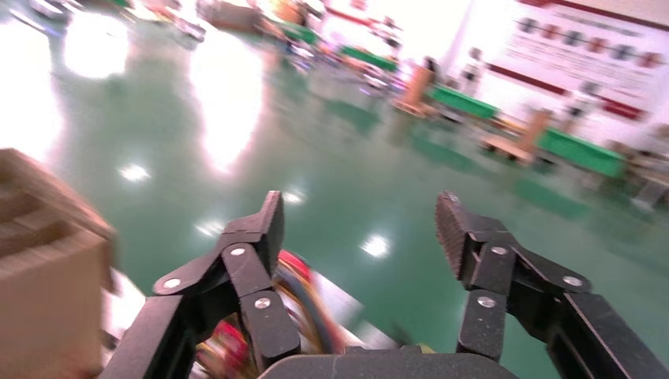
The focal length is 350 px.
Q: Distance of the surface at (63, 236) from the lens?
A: 45.8 cm
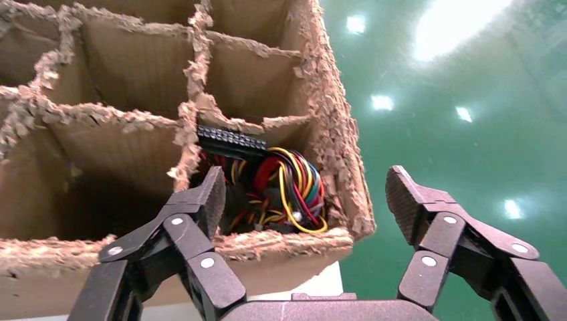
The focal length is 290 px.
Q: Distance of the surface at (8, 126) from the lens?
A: 16.1 cm
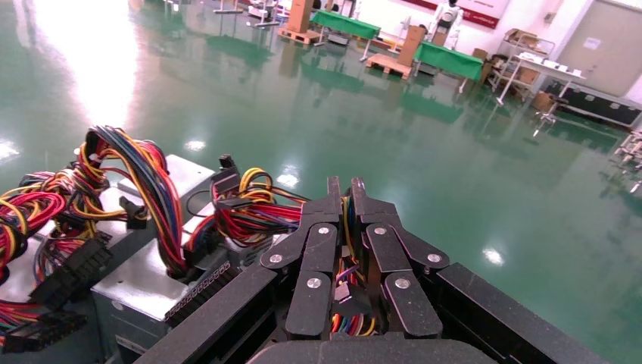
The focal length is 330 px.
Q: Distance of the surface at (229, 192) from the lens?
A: 25.2 cm
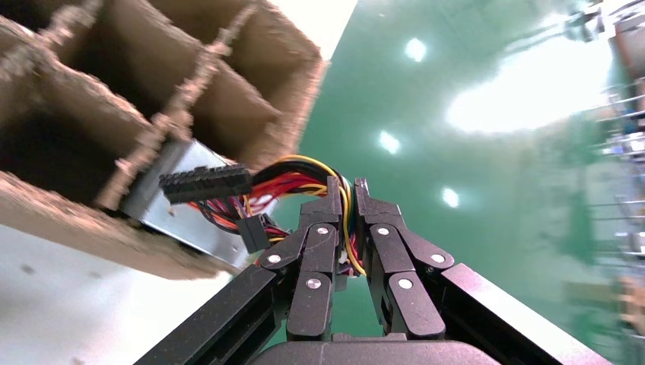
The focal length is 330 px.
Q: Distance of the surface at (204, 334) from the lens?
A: 7.3 cm
